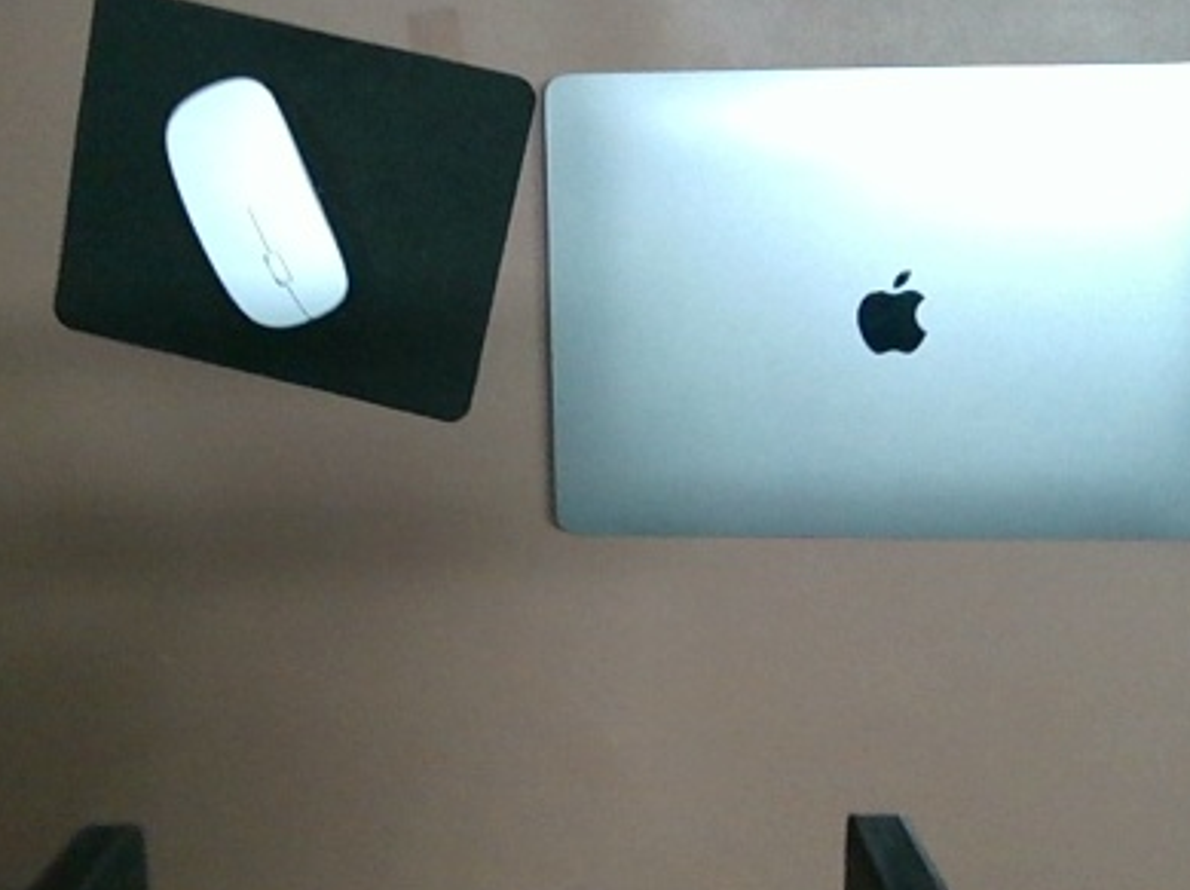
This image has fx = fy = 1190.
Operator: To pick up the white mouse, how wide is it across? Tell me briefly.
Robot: Edge to edge, the white mouse spans 6 cm.
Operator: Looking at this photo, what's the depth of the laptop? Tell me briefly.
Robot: The range from the camera to the laptop is 53 cm.
